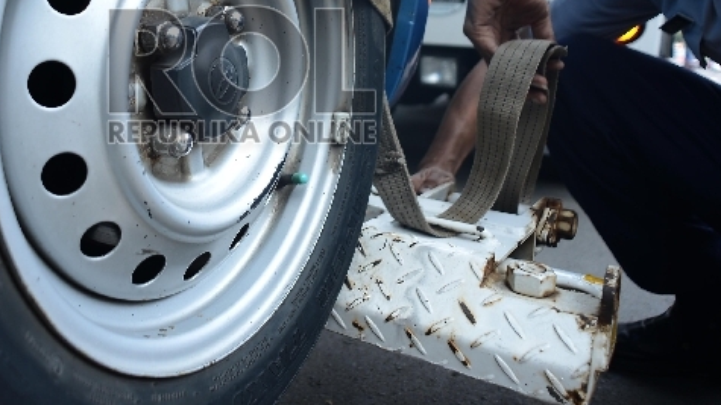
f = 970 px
The white steel wheel rim is at a depth of 0.60 m.
The width of the wheel hub is 0.08 m.
Looking through the camera, the wheel hub is about 0.65 m away.
